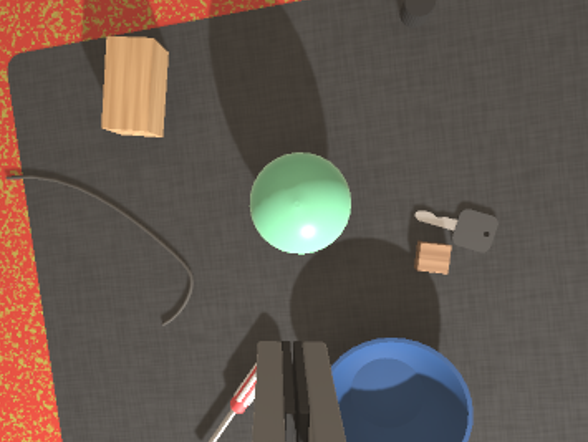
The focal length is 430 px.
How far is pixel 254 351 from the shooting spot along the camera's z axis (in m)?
0.330

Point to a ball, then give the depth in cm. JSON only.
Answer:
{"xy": [300, 202], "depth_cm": 25.4}

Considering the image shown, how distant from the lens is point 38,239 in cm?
33.7

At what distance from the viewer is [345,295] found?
323mm

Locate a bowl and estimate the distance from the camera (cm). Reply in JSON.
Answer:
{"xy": [401, 409], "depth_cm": 32.1}

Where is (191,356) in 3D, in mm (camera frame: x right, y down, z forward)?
(-83, 109, 334)

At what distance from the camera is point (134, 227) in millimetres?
331

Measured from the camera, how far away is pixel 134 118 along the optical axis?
29.6 cm

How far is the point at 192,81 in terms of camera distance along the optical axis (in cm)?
32.2

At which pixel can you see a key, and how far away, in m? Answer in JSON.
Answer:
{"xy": [466, 227], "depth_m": 0.313}

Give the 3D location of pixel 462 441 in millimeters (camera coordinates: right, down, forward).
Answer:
(112, 148, 291)

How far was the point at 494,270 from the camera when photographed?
31.6cm

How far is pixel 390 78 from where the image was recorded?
1.028 feet

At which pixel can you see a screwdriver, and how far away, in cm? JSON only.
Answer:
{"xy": [236, 404], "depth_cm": 32.0}

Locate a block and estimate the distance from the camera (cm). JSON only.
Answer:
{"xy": [433, 257], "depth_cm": 30.7}
